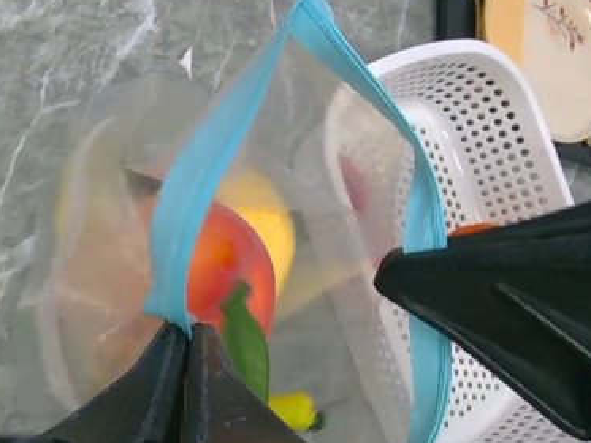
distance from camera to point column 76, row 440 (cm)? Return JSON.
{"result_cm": 7.3}
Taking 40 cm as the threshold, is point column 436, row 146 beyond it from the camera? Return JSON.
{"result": true}
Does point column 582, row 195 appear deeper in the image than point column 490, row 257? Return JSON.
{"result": true}
